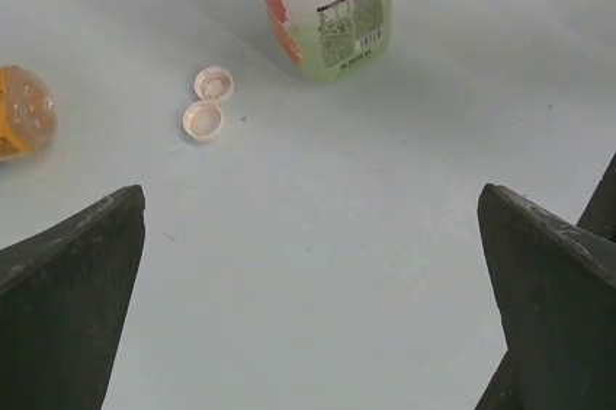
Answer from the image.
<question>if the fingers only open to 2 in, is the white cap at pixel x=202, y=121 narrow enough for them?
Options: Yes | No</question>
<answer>Yes</answer>
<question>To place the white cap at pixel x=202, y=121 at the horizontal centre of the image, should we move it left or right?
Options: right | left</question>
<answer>right</answer>
